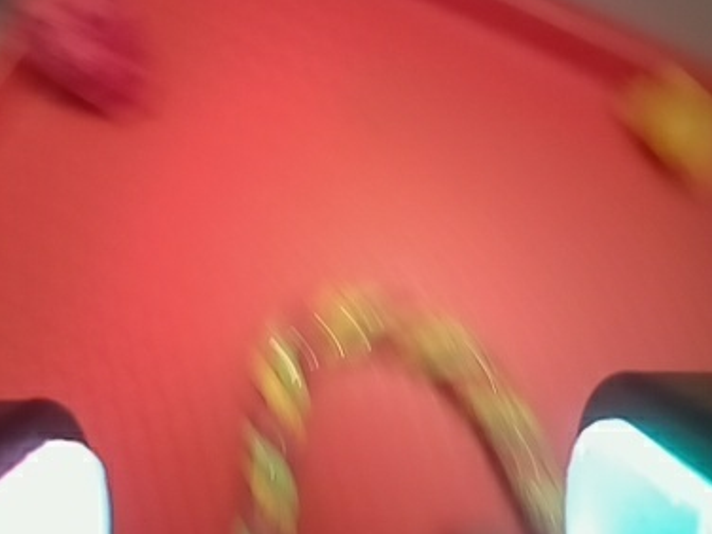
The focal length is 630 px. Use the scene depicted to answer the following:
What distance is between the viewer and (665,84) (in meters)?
0.269

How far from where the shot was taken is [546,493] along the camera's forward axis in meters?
0.233

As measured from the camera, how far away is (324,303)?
239 mm

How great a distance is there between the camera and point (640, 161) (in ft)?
0.863

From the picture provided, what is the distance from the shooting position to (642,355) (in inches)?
9.70

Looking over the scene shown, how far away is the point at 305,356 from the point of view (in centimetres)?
23.4

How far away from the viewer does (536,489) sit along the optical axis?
0.756 ft

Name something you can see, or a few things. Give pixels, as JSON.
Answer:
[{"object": "red paper", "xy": [84, 50]}]
